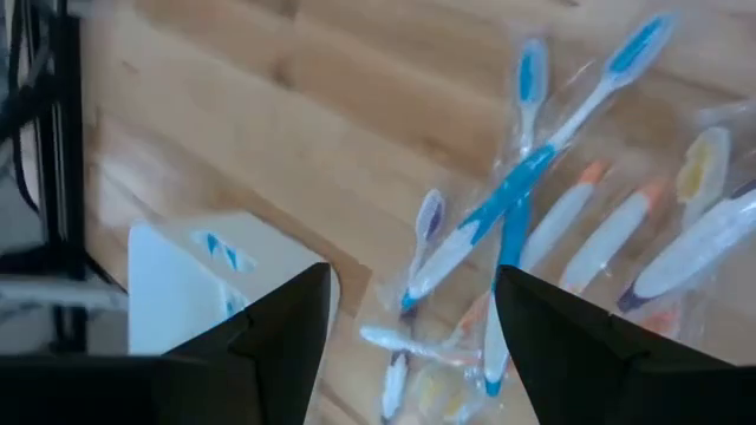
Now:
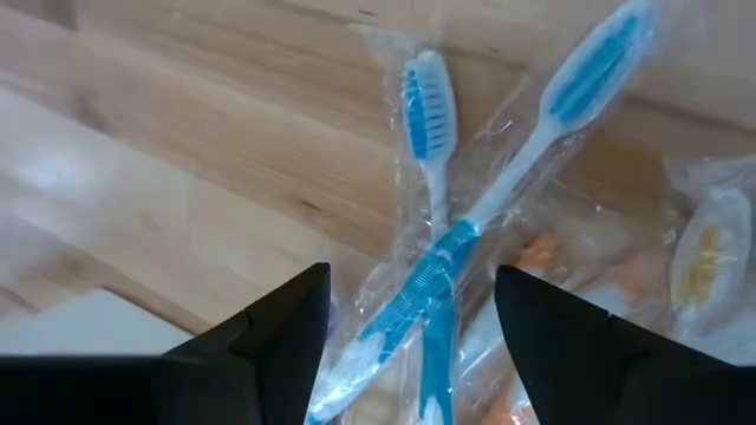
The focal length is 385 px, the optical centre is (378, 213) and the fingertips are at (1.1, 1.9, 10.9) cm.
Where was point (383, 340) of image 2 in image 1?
[476, 228]
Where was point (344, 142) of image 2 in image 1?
[470, 96]
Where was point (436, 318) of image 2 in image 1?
[517, 212]
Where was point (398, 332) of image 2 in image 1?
[488, 222]
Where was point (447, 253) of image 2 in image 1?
[531, 165]
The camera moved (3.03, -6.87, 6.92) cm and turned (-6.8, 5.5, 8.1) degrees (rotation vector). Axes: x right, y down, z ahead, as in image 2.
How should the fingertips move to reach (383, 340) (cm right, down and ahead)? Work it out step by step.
Same point in image 1: (476, 228)
Lens distortion: small
Without the rotation = (476, 228) rotated by (6.8, -5.5, -8.1) degrees = (436, 171)
Shift in y = 171 - 340 = -169 px
Pixels from centre = 171 - 213 = -42 px
Depth = (focal length * move down - pixels from centre * move ahead) / shift = (385 * (-6.87) - (-42) * 6.92) / (-169) = (-2644.95 - (-290.64)) / (-169) = -2354.31 / (-169) = 13.9 cm
Right of the camera = (x - centre x) * depth / focal length = (383 - 378) * 13.9 / 385 = 0.2 cm
Down from the camera = (y - centre y) * depth / focal length = (340 - 213) * 13.9 / 385 = 4.6 cm
From the fingertips = (right, down, depth) - fingertips = (0.2, 4.6, 13.9) - (1.1, 1.9, 10.9) = (-0.9, 2.7, 3.0) cm
Between the fingers? no
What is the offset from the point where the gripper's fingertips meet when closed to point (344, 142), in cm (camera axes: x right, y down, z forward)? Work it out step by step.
Same point in image 1: (470, 96)
Lens distortion: small
Without the rotation = (470, 96) rotated by (6.8, -5.5, -8.1) degrees = (414, 37)
Shift in y = 37 - 142 = -105 px
Pixels from centre = 37 - 213 = -176 px
Depth = (focal length * move down - pixels from centre * move ahead) / shift = (385 * (-6.87) - (-176) * 6.92) / (-105) = (-2644.95 - (-1217.92)) / (-105) = -1427.03 / (-105) = 13.6 cm
Right of the camera = (x - centre x) * depth / focal length = (344 - 378) * 13.6 / 385 = -1.2 cm
Down from the camera = (y - centre y) * depth / focal length = (142 - 213) * 13.6 / 385 = -2.5 cm
From the fingertips = (right, down, depth) - fingertips = (-1.2, -2.5, 13.6) - (1.1, 1.9, 10.9) = (-2.3, -4.4, 2.7) cm
Between the fingers? no
